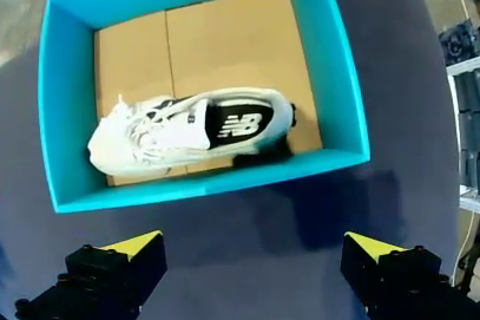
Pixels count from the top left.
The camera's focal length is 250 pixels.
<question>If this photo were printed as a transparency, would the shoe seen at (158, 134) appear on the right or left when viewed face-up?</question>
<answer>left</answer>
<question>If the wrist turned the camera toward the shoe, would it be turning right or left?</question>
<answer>left</answer>
